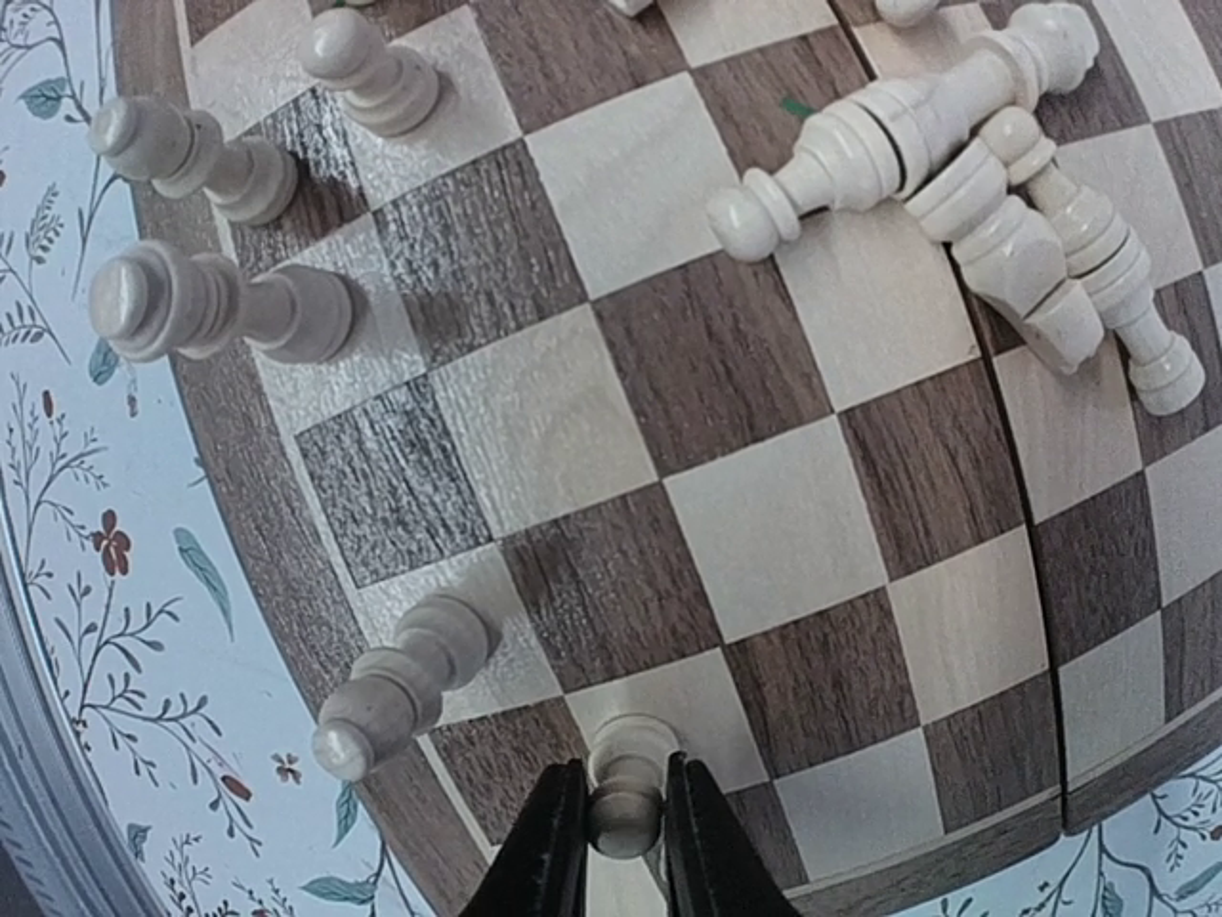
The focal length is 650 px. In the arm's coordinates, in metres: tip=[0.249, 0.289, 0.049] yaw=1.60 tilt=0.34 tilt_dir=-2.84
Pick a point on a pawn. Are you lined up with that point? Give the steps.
Pawn: pixel (388, 86)
Going straight down, the gripper lands at: (629, 739)
Offset right in the image: about -0.036 m
Offset up in the image: about 0.112 m
Image right, in the arm's axes = (cos(yaw), sin(yaw)) = (cos(1.60), sin(1.60)) = (-0.029, 1.000)
Image up, in the arm's axes = (-sin(yaw), cos(yaw)) = (-1.000, -0.029)
Move = offset right * image right + offset up * image up = -0.036 * (-0.029, 1.000) + 0.112 * (-1.000, -0.029) = (-0.111, -0.039) m
Goal = tip + move = (0.249, 0.289) + (-0.111, -0.039) = (0.138, 0.250) m
Distance to move = sqrt((-0.111)^2 + (-0.039)^2) = 0.118 m
Lined up (within 0.02 m)? 0.118 >= 0.02, so no
